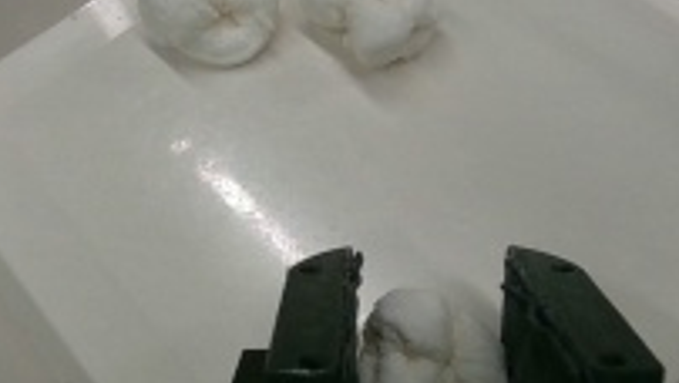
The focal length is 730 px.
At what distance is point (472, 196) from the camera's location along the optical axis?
127 mm

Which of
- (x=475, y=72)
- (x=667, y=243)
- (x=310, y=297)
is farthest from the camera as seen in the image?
(x=475, y=72)

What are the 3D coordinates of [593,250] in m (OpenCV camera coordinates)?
(0.042, 0.010, 0.119)

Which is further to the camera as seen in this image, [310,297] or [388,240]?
[388,240]

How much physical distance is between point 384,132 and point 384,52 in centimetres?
1.4

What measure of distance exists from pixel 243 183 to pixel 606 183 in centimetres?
6.4

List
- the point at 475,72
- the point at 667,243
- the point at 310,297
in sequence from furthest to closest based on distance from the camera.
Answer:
the point at 475,72 > the point at 667,243 > the point at 310,297

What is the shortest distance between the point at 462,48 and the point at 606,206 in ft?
0.14

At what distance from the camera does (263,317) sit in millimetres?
118

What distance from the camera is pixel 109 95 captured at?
5.78 inches

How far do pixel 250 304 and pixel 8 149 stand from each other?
59mm

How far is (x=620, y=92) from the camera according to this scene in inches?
5.34

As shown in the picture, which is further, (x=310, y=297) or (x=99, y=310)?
(x=99, y=310)

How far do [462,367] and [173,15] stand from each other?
8.8 cm

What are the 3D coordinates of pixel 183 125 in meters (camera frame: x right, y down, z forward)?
(-0.029, -0.012, 0.141)

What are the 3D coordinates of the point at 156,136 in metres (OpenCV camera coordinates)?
(-0.034, -0.010, 0.140)

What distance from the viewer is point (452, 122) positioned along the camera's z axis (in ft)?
0.45

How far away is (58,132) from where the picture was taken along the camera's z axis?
14.3 cm

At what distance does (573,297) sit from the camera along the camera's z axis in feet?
0.26

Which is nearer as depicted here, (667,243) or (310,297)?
(310,297)

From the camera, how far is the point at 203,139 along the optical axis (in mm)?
139

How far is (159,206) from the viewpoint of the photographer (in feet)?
0.43

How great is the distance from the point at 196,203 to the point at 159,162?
12 millimetres
